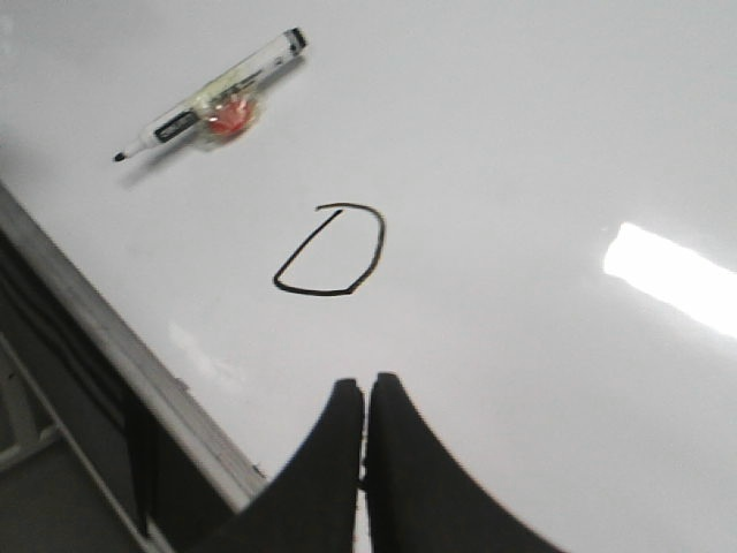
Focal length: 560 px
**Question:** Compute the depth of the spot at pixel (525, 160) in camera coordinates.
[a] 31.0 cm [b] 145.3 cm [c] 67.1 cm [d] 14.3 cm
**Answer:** a

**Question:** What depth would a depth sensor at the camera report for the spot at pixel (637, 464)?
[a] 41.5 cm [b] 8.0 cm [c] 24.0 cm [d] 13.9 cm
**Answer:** c

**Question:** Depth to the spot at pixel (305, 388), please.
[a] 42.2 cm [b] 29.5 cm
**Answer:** b

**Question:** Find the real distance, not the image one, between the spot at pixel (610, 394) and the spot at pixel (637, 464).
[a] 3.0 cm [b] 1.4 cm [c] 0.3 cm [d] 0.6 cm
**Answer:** a

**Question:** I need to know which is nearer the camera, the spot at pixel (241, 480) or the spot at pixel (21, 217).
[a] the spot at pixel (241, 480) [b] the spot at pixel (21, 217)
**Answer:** a

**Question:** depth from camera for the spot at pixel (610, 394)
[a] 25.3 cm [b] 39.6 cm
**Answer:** a

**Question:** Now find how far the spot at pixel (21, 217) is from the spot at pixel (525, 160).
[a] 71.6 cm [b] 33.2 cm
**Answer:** b

